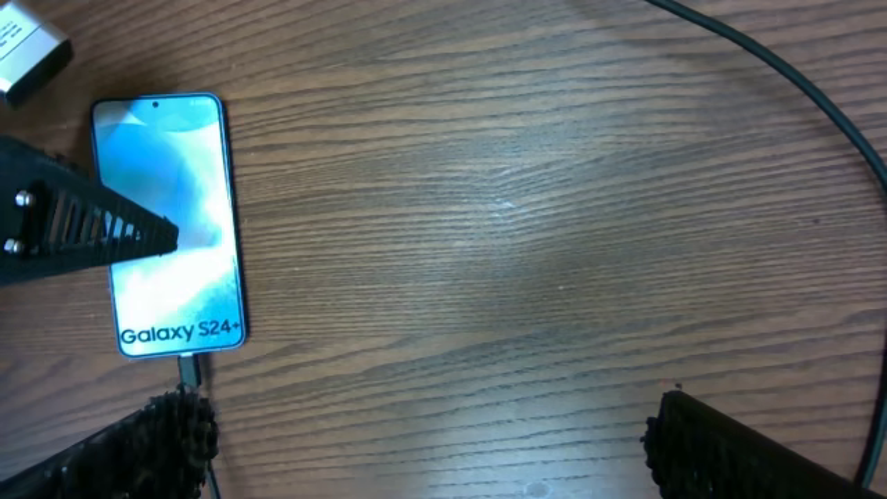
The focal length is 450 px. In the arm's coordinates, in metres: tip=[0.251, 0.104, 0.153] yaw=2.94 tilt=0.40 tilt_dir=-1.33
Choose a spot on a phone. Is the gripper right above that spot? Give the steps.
Phone: pixel (158, 132)
Where the gripper would land: (491, 288)
Gap right in the image ≈ -0.206 m
Gap up in the image ≈ 0.092 m
Image right, in the arm's axes = (cos(yaw), sin(yaw)) = (cos(2.94), sin(2.94)) = (-0.980, 0.200)
Image up, in the arm's axes = (-sin(yaw), cos(yaw)) = (-0.200, -0.980)
Move = gap right · image right + gap up · image up = -0.206 · (-0.980, 0.200) + 0.092 · (-0.200, -0.980) = (0.183, -0.131) m
Goal = tip + move = (0.251, 0.104) + (0.183, -0.131) = (0.434, -0.027) m
Distance to move = √(0.183² + (-0.131)²) = 0.225 m
Lined up (within 0.02 m)? 0.225 ≥ 0.02, so no
